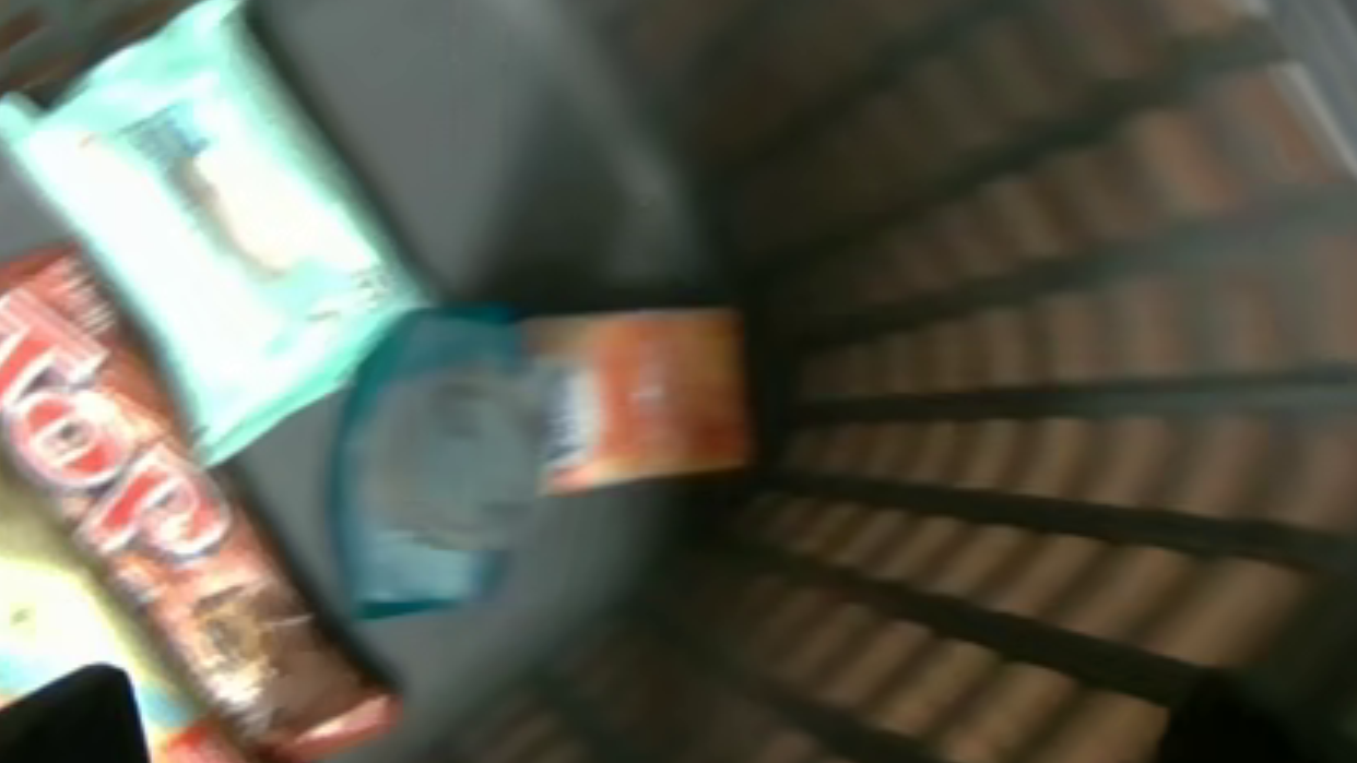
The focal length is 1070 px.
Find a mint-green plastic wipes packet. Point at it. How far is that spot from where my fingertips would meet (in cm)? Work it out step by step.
Where the fingertips would meet: at (635, 731), depth ≈ 9.5 cm
Mint-green plastic wipes packet: at (175, 158), depth ≈ 30.6 cm
Forward = object depth − fingertip depth = 30.6 − 9.5 = 21.1 cm
Right of the fingertips ≈ -13.5 cm
Down from the fingertips ≈ -9.0 cm
Distance = √(forward² + right² + down²) = √(21.1² + (-13.5)² + (-9.0)²) = 26.6 cm
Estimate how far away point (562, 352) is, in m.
0.341
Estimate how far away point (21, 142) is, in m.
0.298
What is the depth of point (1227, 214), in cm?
21.8
